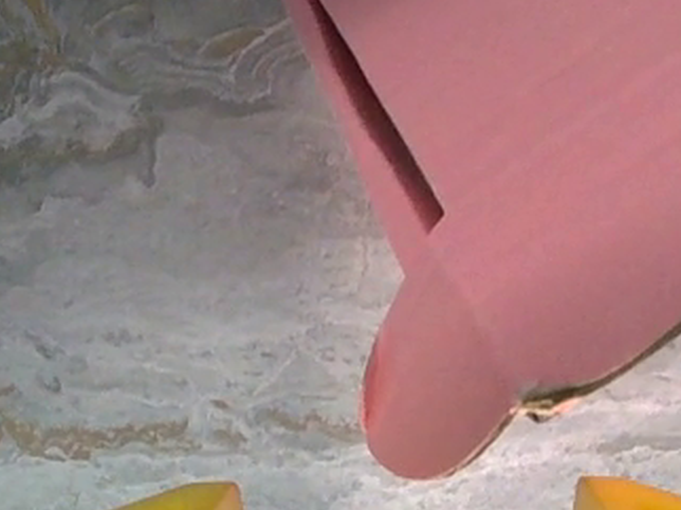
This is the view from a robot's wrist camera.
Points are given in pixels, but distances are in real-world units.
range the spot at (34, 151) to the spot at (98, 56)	31 millimeters
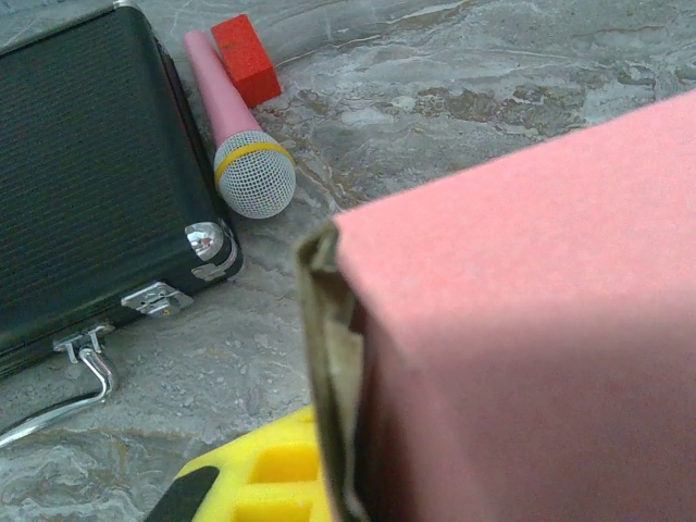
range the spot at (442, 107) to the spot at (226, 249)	188 millimeters
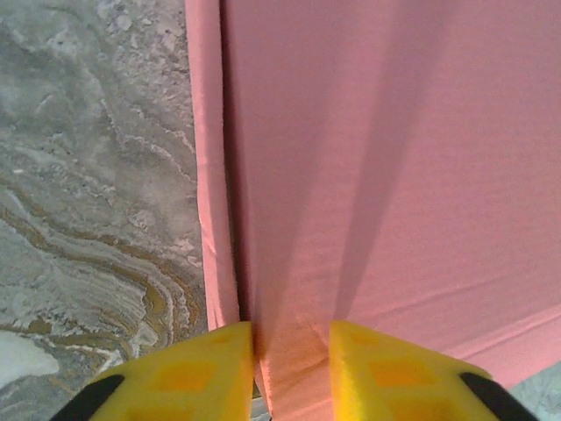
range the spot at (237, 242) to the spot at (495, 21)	138 millimeters
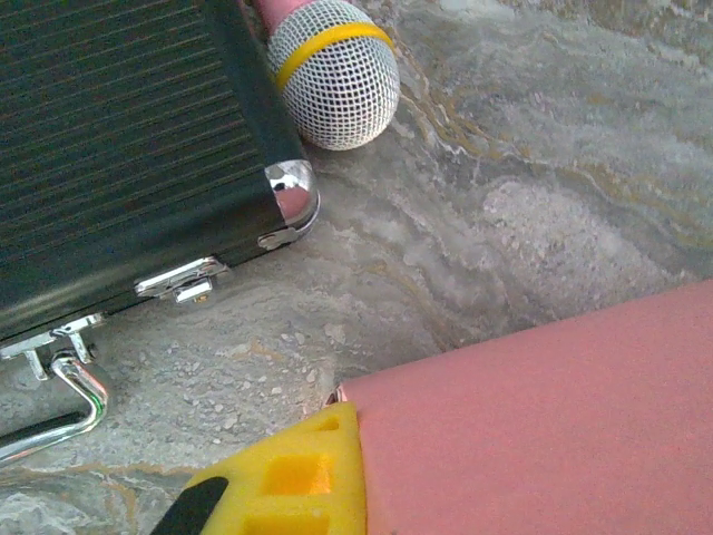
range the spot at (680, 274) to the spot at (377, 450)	209 millimeters
